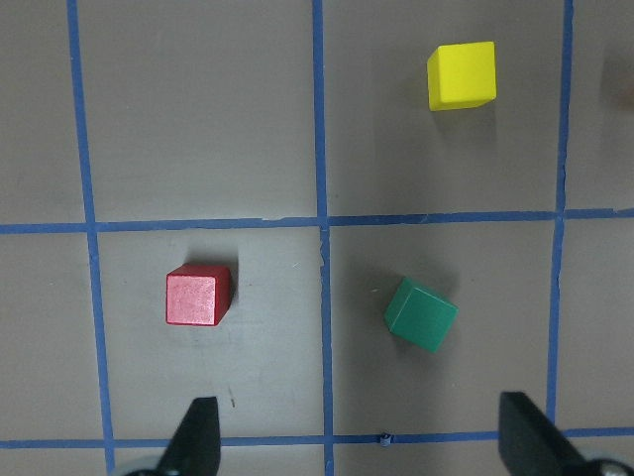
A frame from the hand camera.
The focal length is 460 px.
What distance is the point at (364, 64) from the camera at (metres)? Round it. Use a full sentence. The distance between the lens and the point at (364, 64) is 0.45 m.
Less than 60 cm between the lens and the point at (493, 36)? Yes
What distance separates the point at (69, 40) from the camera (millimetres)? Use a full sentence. From the lens, the point at (69, 40) is about 448 mm away.
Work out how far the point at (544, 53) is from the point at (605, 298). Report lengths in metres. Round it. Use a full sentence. The actual distance between the point at (544, 53) and the point at (605, 298) is close to 0.26 m.
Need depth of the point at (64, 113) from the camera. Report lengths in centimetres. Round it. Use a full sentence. In this image, the depth of the point at (64, 113) is roughly 46 cm.
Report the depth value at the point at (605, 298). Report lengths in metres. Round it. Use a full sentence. The point at (605, 298) has a depth from the camera of 0.48 m.
